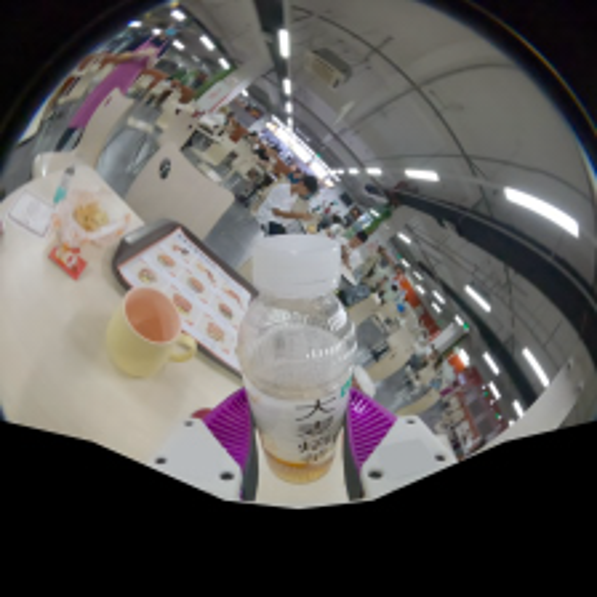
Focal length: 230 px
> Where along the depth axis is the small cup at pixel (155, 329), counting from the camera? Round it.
30 cm
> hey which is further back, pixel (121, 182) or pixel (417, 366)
Pixel (417, 366)
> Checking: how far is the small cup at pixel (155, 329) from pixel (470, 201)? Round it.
535 cm
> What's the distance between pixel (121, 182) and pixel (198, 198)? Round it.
203 cm
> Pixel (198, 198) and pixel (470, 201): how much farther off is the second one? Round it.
284 cm
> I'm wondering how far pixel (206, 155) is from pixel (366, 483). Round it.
346 cm
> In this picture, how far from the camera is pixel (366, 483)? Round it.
6 cm
